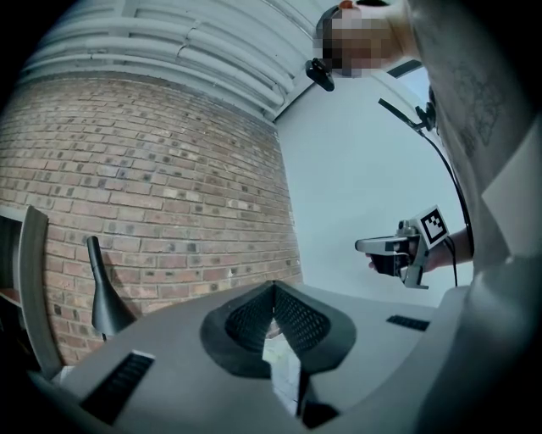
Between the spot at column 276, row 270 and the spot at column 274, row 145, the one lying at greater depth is the spot at column 274, row 145.
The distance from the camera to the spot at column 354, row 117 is 67 cm.
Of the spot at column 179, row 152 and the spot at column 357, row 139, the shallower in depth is the spot at column 179, row 152.
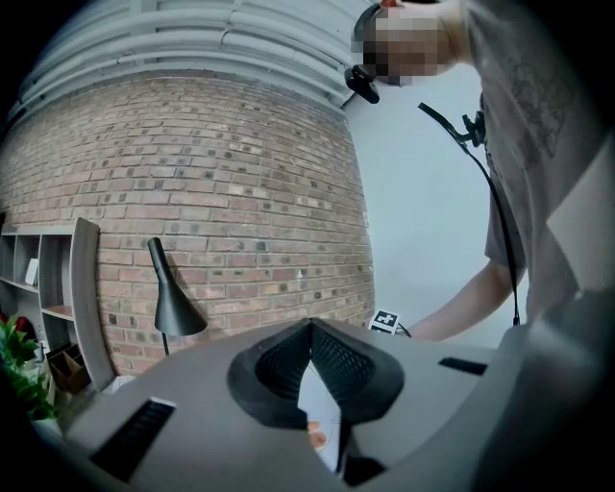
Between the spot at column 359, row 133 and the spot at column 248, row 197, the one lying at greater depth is the spot at column 359, row 133.
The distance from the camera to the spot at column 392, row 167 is 78 cm.
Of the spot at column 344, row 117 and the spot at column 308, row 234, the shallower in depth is the spot at column 308, row 234.
